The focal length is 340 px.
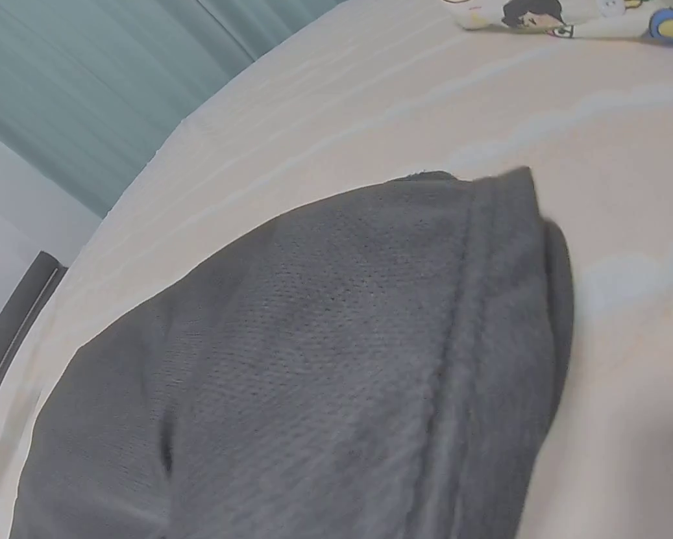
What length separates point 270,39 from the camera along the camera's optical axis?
130.6cm

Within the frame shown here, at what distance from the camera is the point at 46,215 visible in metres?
1.750

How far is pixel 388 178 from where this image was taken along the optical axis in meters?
0.163

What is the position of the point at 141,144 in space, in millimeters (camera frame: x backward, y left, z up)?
(-1675, 1053, 747)

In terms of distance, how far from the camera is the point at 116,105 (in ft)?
4.889

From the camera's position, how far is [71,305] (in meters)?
0.416

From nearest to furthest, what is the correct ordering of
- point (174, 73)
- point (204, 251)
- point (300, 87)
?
1. point (204, 251)
2. point (300, 87)
3. point (174, 73)

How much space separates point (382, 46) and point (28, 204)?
243.9cm

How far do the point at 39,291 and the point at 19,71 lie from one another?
1.336 metres

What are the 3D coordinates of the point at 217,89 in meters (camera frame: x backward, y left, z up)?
(-1.465, 0.521, 0.868)

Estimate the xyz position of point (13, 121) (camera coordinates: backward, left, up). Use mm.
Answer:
(-1460, 1907, 1048)

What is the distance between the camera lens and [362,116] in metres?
0.222

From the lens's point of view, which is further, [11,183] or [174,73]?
[11,183]

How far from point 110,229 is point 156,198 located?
223 mm

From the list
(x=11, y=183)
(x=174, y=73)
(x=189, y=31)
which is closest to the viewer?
(x=189, y=31)

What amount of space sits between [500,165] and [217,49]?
1623 mm

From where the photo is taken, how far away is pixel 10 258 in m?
1.515

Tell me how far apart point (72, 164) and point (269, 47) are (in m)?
1.452

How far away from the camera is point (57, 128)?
1544 mm

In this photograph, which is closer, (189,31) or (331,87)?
(331,87)

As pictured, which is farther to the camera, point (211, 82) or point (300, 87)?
point (211, 82)

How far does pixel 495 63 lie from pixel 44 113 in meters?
2.316

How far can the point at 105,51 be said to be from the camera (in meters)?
1.276
